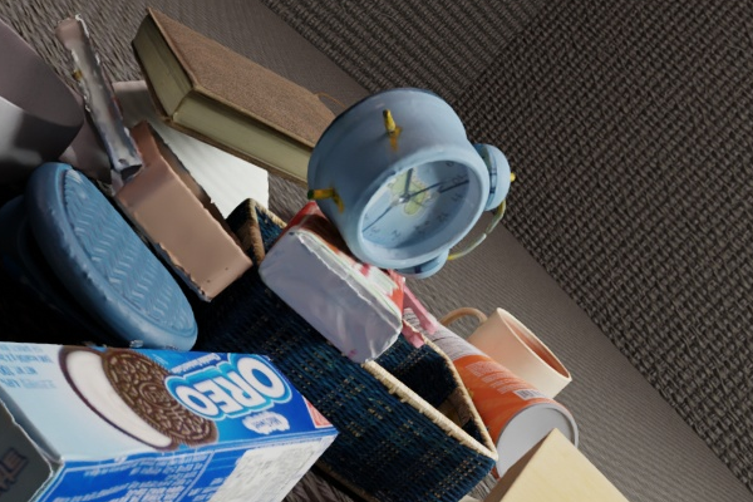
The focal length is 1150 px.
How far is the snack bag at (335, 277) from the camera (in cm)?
62.5
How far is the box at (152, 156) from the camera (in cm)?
63.8
